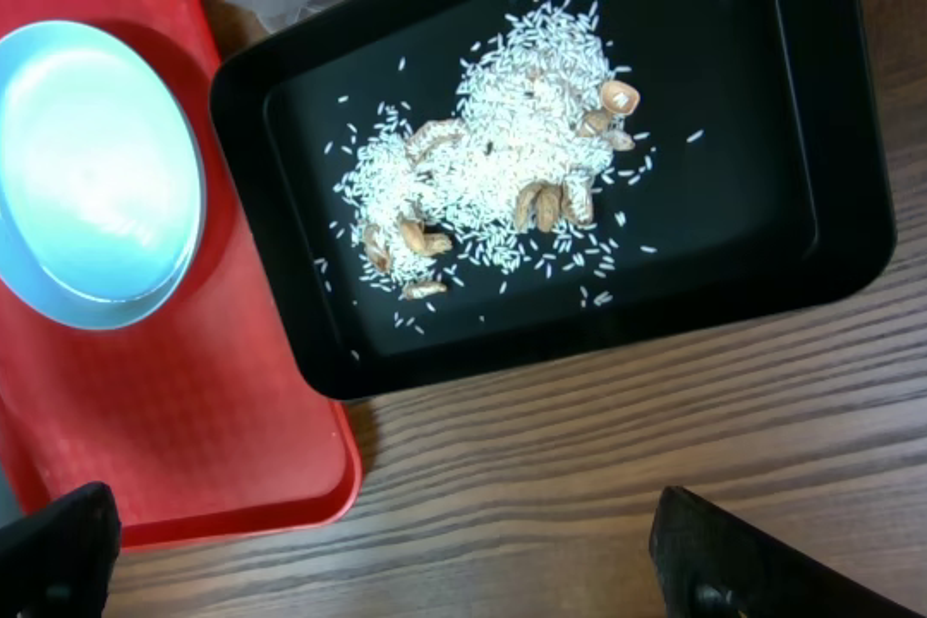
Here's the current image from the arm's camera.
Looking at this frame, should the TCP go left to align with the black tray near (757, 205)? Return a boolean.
False
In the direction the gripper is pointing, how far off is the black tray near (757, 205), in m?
~0.184 m.
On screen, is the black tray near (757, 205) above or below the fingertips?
Above.
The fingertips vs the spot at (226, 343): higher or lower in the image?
Lower.
